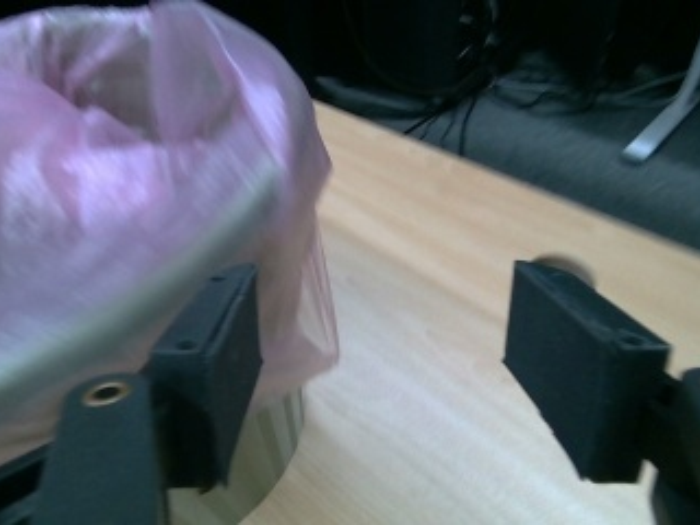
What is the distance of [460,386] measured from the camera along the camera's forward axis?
299 mm

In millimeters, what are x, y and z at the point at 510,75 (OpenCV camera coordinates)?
(637, -742, 1885)

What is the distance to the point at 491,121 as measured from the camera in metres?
1.683

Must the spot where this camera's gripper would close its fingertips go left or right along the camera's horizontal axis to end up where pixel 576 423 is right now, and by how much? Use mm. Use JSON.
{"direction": "right", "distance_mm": 29}

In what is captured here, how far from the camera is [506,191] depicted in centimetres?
42.4

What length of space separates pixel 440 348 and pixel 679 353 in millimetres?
151

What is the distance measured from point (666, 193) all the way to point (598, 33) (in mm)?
516

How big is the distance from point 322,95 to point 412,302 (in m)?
1.510

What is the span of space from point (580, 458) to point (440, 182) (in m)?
0.381

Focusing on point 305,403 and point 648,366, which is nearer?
point 648,366

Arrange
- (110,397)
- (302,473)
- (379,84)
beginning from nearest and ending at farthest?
(110,397)
(302,473)
(379,84)

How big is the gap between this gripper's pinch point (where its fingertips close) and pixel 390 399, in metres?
0.200

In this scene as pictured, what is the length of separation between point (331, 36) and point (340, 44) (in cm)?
4.0

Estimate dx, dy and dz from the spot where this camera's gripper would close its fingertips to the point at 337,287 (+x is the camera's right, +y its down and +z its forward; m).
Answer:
(-0.017, 0.012, 0.247)

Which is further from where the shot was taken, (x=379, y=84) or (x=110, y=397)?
(x=379, y=84)

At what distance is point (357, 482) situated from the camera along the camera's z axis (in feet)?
0.864

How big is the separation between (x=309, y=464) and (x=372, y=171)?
27.8 centimetres

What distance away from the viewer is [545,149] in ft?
5.085

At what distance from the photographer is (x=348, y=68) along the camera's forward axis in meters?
1.645

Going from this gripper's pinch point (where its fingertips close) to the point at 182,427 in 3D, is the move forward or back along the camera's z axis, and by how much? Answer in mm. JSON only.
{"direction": "back", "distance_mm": 44}

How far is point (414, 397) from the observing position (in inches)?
11.67

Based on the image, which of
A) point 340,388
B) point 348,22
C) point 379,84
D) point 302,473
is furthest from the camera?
point 379,84

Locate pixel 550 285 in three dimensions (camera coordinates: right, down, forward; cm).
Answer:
(3.7, 0.4, 8.7)

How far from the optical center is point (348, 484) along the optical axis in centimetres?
26.3

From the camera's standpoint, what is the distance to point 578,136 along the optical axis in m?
1.585

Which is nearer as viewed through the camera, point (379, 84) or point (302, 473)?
point (302, 473)

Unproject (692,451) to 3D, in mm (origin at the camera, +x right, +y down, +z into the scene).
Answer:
(42, 23, 58)
